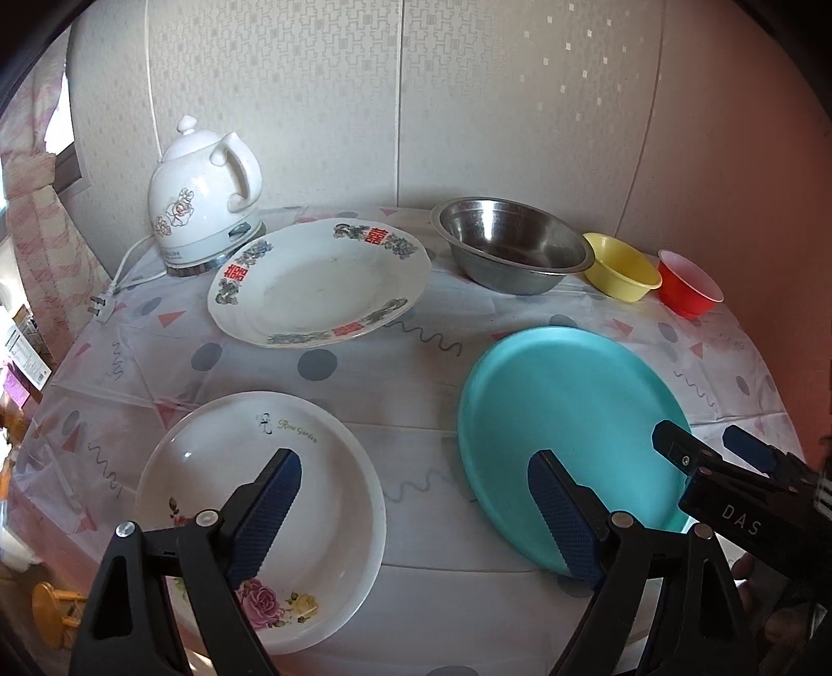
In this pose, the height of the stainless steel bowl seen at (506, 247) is 2 inches.
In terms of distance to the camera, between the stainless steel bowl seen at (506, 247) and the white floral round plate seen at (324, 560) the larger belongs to the stainless steel bowl.
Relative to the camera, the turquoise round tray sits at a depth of 9 inches.
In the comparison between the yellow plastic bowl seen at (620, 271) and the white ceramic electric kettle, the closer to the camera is the white ceramic electric kettle.
